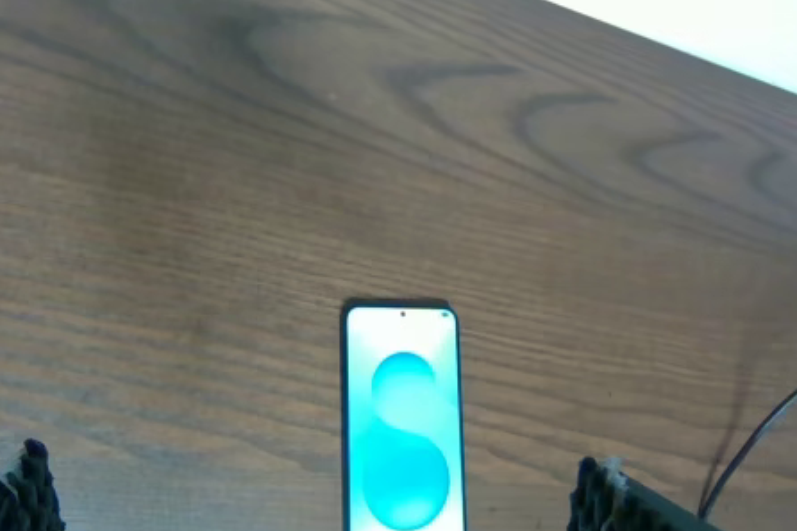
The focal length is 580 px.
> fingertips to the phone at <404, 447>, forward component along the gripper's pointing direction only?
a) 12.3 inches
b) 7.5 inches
b)
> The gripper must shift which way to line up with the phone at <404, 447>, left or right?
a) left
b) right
b)
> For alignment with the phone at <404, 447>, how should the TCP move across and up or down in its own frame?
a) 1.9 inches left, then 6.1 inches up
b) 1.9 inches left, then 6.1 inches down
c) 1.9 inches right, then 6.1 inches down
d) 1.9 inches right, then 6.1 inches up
c)
